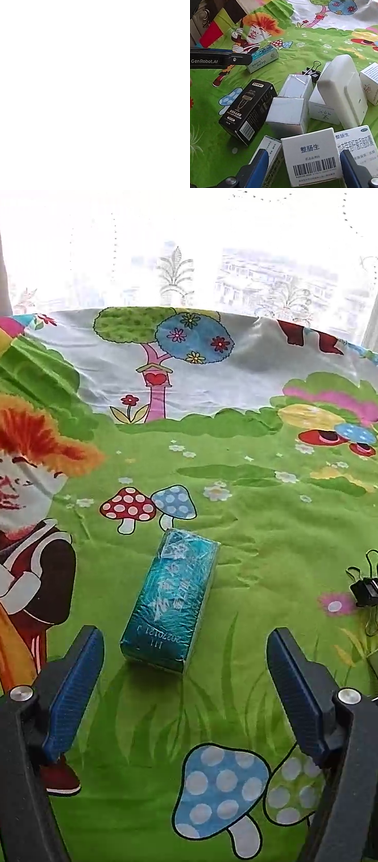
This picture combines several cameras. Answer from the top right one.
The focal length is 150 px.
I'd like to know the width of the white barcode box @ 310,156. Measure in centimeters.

The white barcode box @ 310,156: about 3.9cm.

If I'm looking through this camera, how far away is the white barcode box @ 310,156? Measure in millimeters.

The white barcode box @ 310,156 sits about 104mm away.

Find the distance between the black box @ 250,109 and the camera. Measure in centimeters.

About 17.5cm from the camera.

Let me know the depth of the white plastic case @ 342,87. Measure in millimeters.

About 151mm from the camera.

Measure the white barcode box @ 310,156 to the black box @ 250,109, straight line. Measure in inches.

Close to 4.1in.

